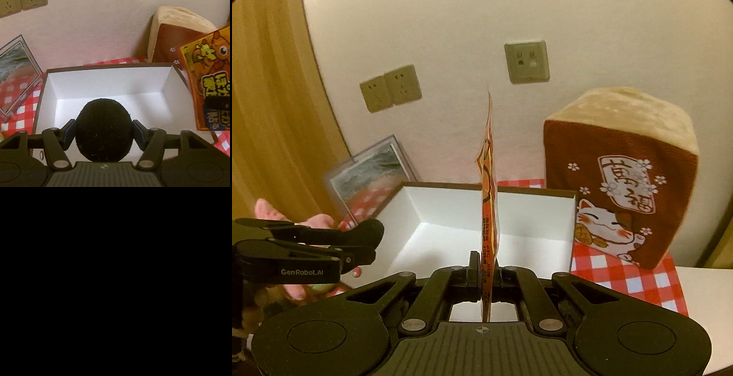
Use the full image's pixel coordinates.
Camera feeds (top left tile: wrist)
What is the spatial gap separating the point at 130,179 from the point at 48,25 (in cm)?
48.0

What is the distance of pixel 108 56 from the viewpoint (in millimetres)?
564

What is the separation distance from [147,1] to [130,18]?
9.3 cm

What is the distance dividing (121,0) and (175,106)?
378 mm

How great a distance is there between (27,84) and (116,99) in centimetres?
28.9

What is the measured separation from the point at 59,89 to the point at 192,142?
1.214 ft

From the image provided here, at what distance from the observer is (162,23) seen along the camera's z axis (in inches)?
12.58

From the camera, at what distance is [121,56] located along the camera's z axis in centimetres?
58.3

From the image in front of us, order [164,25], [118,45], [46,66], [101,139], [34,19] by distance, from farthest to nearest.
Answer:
[118,45] → [46,66] → [34,19] → [164,25] → [101,139]

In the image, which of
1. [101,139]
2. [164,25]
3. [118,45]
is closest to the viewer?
[101,139]

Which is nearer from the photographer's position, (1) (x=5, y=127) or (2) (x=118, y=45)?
(1) (x=5, y=127)

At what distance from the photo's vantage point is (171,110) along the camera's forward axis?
407 millimetres

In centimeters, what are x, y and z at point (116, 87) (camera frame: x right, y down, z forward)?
(0.4, -1.7, 41.4)

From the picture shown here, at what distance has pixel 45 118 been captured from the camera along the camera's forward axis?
289mm

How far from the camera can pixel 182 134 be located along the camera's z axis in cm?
9.0

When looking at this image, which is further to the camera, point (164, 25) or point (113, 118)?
point (164, 25)

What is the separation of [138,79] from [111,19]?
9.25 inches

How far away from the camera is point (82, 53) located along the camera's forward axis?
516mm

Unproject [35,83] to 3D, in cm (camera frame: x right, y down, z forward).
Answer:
(-26.5, -3.2, 43.5)

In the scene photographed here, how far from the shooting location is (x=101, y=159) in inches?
4.49

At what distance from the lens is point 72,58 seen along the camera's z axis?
0.52 m

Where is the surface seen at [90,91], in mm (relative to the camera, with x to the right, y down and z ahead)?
(-70, -5, 410)

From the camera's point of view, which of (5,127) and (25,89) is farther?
(25,89)
